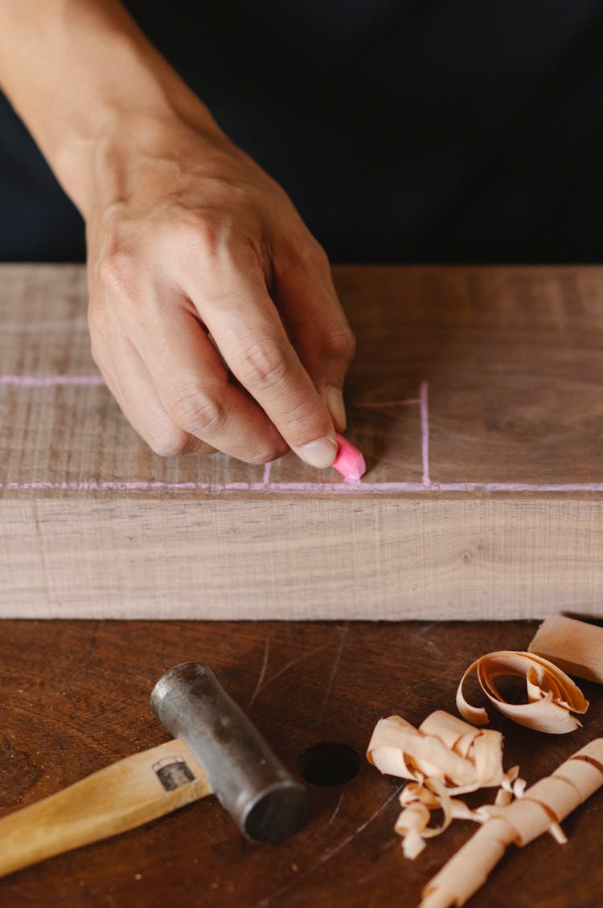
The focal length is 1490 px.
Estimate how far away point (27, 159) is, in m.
0.809
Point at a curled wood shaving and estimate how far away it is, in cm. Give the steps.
Pixel: (437, 770)
Edges: (383, 772), (502, 746)
Size in pixels = sqrt((502 - 383)**2 + (772 - 746)**2) = 122 px
True size ~ 4.5 cm
Distance from the camera = focal length * true size / size in pixels = 1490 * 4.5 / 122 = 55.0 cm
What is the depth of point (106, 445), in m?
0.637
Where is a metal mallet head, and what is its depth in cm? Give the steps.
Pixel: (231, 753)
Edges: (167, 671), (291, 832)
Size in pixels = sqrt((291 - 167)**2 + (832 - 671)**2) = 203 px
True size ~ 7.4 cm
Distance from the camera = focal length * true size / size in pixels = 1490 * 7.4 / 203 = 54.3 cm
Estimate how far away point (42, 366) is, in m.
0.678
